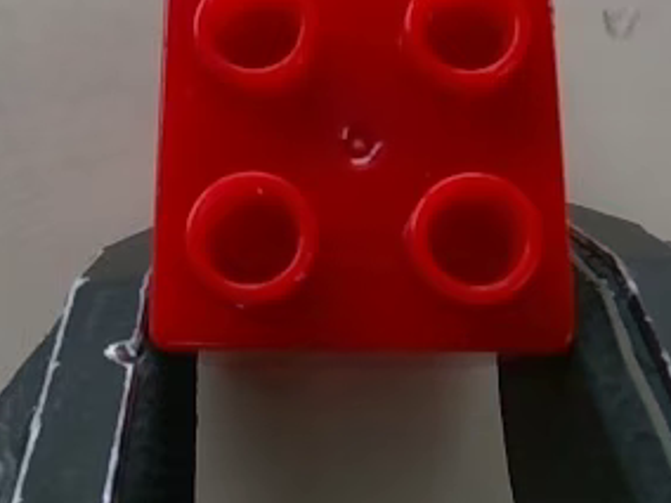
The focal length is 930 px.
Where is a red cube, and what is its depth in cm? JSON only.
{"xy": [362, 168], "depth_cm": 7.4}
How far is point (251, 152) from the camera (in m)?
0.075
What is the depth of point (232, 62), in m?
0.078
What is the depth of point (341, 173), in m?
0.074
